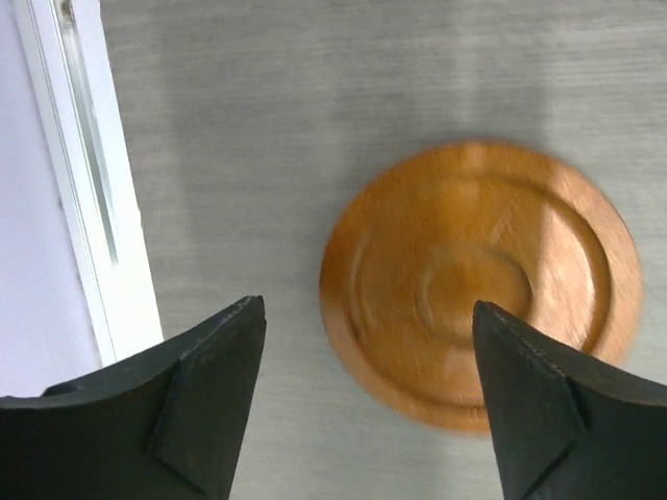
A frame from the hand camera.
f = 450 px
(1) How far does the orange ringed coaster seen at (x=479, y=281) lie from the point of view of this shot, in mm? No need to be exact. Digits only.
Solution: 154
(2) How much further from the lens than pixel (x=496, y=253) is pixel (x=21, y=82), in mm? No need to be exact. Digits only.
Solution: 62
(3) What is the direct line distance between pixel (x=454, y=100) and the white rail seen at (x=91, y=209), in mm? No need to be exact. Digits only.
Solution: 165
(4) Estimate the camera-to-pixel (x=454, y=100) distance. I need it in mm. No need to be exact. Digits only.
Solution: 144
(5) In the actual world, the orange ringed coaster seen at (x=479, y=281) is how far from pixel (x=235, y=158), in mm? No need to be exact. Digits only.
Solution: 100
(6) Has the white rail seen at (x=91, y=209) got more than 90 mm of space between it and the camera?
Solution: yes
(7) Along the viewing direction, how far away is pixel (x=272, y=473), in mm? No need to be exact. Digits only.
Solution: 212
